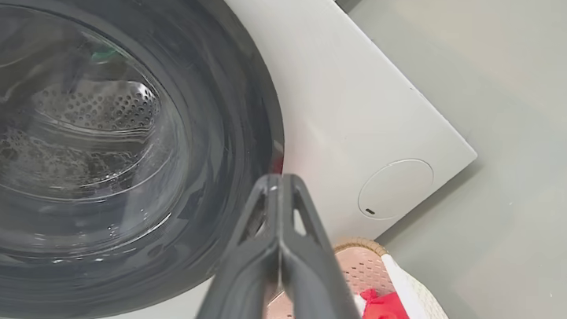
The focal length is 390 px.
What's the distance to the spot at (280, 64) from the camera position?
About 392 millimetres.

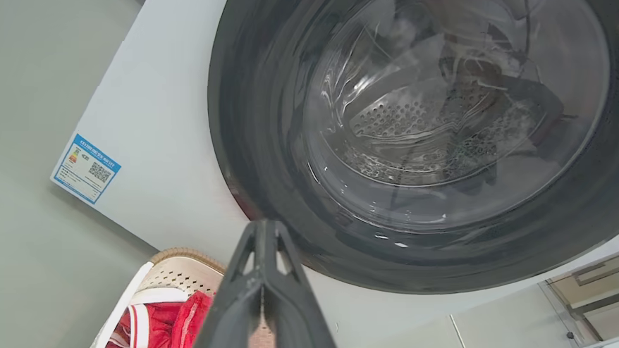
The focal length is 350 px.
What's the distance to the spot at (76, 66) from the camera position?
About 703 millimetres.

